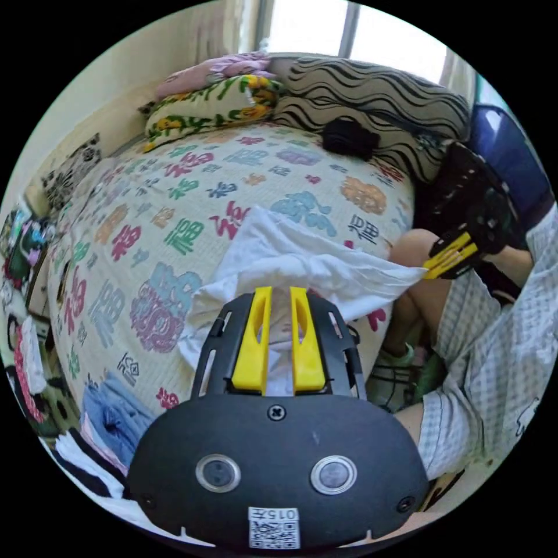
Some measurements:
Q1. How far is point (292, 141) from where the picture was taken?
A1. 76.9 cm

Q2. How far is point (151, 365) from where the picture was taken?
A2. 31.3 cm

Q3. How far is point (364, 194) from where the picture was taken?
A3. 59.2 cm

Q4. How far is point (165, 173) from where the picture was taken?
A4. 60.1 cm

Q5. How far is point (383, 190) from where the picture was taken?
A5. 63.1 cm

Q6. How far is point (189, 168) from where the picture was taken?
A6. 60.8 cm

